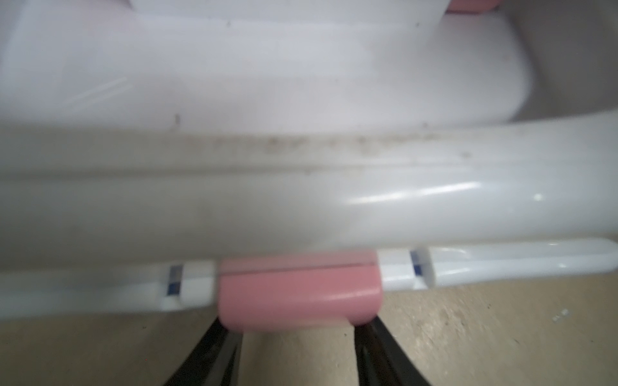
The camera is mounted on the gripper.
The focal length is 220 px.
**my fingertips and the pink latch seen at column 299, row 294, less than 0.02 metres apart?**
no

